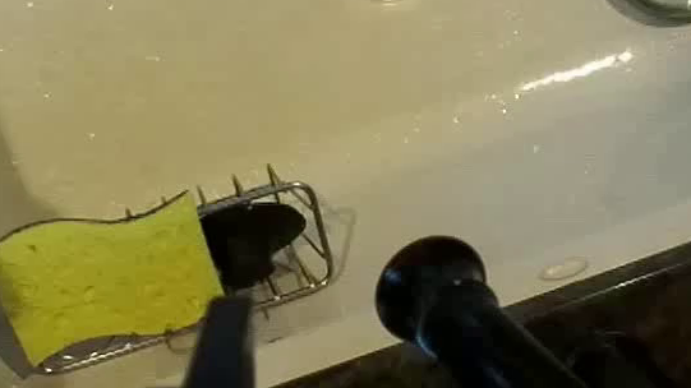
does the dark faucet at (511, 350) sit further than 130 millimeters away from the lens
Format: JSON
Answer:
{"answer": true}
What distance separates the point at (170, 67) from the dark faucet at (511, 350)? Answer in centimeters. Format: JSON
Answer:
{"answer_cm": 45.6}
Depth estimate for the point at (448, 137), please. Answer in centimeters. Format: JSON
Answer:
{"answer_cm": 70.2}
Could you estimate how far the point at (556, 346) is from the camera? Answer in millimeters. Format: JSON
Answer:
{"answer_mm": 529}
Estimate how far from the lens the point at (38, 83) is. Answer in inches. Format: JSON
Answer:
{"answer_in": 24.5}
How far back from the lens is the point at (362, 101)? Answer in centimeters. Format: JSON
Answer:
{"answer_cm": 68.8}
